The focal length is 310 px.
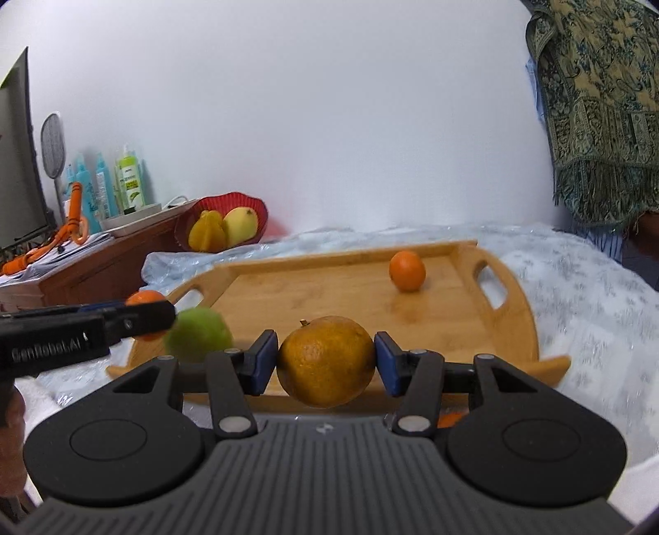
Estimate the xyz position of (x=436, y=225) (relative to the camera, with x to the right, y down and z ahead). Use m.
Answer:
(0.258, -0.088, 0.687)

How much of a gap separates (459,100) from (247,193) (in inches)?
22.40

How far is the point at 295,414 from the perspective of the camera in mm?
182

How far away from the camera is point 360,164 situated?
680mm

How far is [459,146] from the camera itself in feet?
2.009

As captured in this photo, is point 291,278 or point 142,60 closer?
point 291,278

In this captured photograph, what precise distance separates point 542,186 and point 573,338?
0.564 m

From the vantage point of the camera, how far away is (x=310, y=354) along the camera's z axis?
11.6 centimetres

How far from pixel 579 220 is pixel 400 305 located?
46.4 centimetres

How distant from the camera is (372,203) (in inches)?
27.83

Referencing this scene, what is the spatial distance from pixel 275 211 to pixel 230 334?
56.2cm

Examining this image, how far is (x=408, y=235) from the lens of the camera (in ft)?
1.749

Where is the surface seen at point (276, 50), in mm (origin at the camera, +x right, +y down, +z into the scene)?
(-123, -518, 609)

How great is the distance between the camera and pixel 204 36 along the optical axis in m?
0.616

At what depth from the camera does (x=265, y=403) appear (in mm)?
184

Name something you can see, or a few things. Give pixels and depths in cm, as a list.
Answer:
- small orange [407,272]: 29.4 cm
- green apple [198,336]: 21.1 cm
- tray [330,288]: 34.9 cm

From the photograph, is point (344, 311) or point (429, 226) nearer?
point (344, 311)

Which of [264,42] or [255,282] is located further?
[264,42]
